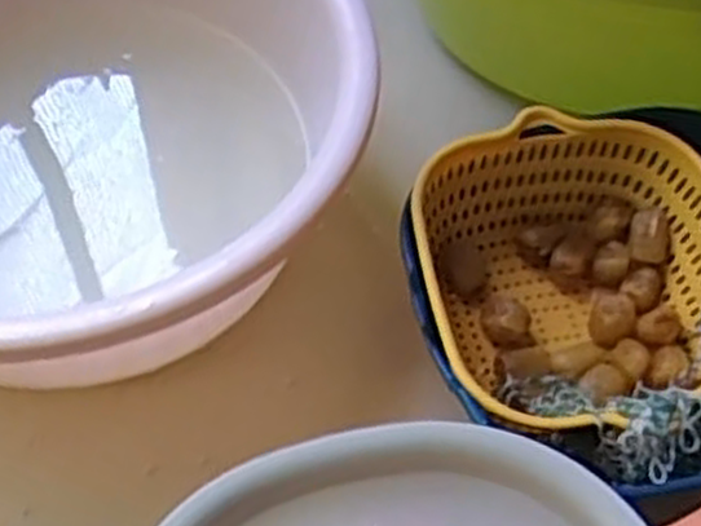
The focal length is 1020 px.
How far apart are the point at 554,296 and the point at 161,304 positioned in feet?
0.91

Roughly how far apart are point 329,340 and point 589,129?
213mm

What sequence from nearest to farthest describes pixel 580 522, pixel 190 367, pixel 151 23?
pixel 580 522, pixel 190 367, pixel 151 23

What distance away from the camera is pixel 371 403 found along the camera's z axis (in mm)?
659

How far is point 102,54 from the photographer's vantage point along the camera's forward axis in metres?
0.78

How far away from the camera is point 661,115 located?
64.8cm

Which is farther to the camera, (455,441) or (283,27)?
(283,27)

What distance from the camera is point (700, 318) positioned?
2.059 ft

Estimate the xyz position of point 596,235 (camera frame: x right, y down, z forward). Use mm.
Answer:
(161, -18, 669)

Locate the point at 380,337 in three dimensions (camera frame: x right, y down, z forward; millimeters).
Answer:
(20, 49, 672)

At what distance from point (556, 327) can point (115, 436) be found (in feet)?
0.92

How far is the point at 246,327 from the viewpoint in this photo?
0.66 m

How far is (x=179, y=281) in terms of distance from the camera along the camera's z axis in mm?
512

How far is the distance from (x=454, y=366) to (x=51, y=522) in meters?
0.26

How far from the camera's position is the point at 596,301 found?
65.5 centimetres

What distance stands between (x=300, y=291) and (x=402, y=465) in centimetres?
18.9

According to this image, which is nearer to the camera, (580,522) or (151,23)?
(580,522)

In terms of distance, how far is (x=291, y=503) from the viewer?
0.51 m

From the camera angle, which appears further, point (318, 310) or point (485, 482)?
point (318, 310)

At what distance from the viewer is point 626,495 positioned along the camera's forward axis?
1.635ft

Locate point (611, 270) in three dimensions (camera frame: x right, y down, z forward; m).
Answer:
(0.168, 0.005, 0.659)

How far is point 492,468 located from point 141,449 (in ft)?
0.72

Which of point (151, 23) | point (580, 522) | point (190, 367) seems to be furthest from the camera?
point (151, 23)
